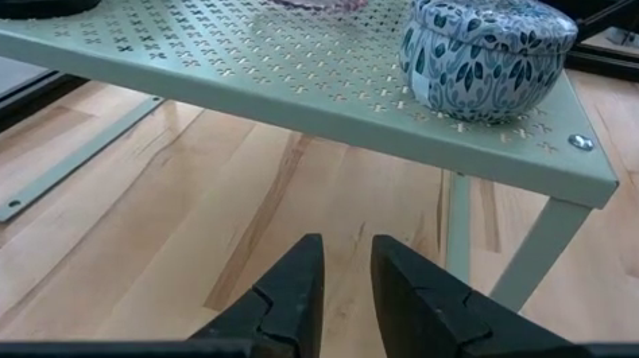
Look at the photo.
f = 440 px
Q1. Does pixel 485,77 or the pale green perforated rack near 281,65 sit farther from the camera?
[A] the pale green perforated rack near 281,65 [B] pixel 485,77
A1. [A] the pale green perforated rack near 281,65

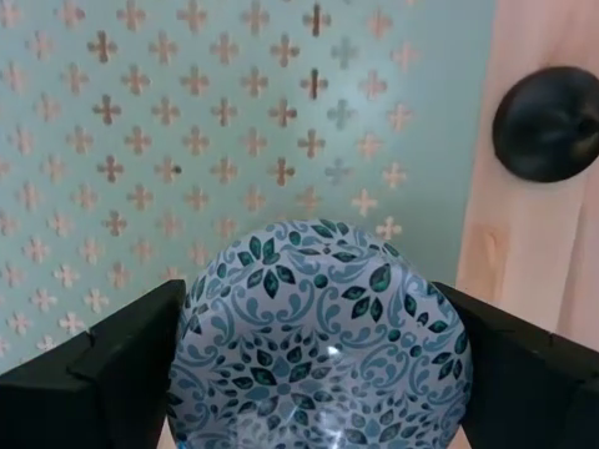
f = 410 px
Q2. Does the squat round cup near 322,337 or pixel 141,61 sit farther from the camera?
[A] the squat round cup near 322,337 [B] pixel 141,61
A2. [B] pixel 141,61

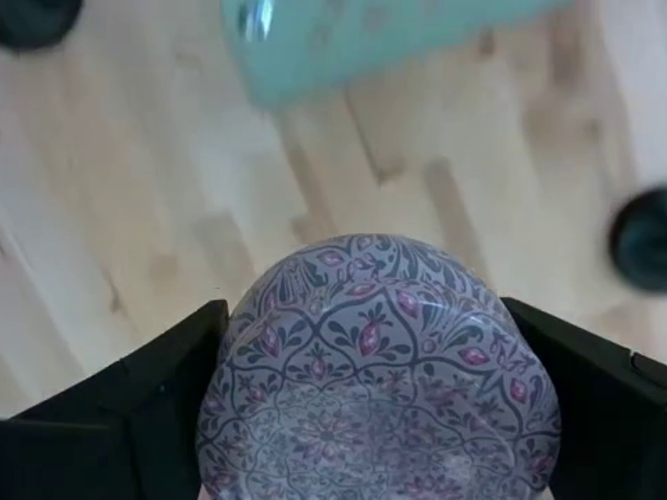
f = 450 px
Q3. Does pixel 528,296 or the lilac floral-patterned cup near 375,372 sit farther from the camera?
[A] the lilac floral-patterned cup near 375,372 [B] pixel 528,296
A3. [B] pixel 528,296

